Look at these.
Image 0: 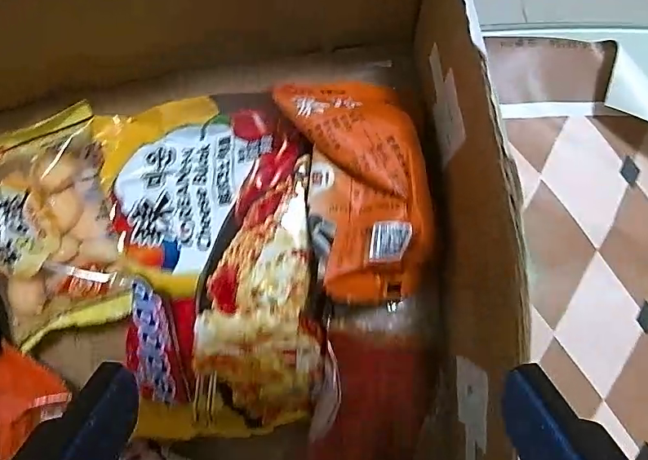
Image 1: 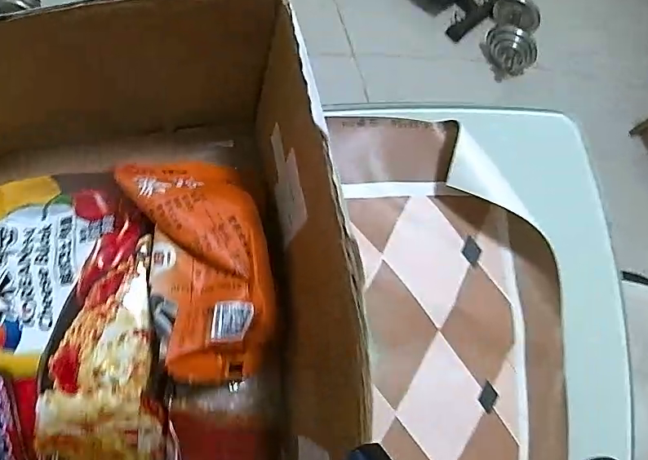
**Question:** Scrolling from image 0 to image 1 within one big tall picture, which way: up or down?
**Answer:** up

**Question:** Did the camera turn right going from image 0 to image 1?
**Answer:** yes

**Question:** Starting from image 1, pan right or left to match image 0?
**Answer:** left

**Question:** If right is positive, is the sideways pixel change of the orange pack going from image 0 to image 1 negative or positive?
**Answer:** negative

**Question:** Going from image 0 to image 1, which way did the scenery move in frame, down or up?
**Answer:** down

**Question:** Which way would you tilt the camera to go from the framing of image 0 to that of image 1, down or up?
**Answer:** up

